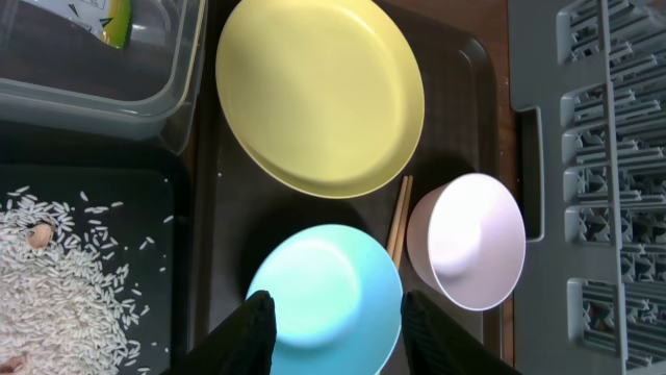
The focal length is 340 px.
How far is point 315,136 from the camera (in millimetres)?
287

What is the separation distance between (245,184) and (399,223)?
0.473ft

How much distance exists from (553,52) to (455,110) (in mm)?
127

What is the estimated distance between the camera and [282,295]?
0.262 metres

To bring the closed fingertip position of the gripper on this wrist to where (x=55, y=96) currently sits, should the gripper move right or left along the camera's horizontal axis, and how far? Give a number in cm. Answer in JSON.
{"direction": "left", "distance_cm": 11.9}

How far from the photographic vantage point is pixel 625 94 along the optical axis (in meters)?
0.344

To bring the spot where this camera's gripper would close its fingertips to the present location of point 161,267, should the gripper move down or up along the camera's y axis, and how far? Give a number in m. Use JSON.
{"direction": "down", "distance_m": 0.020}

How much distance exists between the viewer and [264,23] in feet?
0.870

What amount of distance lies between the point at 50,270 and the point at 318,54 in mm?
245

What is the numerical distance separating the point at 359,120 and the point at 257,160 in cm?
10.7

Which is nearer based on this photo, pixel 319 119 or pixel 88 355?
pixel 88 355

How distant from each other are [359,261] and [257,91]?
0.158 meters

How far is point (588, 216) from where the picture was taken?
325 millimetres

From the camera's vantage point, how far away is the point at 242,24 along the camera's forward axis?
253 millimetres

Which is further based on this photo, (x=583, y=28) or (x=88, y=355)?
(x=583, y=28)

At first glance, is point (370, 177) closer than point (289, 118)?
No

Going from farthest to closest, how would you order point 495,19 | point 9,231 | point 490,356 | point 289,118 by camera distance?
point 495,19, point 289,118, point 9,231, point 490,356

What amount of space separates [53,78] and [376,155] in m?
0.238

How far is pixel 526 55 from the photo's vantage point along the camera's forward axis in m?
0.392

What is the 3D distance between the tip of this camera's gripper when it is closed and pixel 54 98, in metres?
0.148

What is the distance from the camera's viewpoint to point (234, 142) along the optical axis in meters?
0.258

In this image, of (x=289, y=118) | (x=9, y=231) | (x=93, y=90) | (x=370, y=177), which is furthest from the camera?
(x=370, y=177)

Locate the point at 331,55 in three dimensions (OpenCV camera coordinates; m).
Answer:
(-0.004, -0.116, 0.296)

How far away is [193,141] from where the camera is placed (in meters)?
0.241

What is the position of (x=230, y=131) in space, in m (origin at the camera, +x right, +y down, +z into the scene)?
(-0.081, -0.043, 0.258)

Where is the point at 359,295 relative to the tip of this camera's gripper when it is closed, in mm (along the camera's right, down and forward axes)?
(21, 57, 191)

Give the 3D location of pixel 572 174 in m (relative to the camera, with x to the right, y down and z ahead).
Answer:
(0.240, -0.014, 0.340)
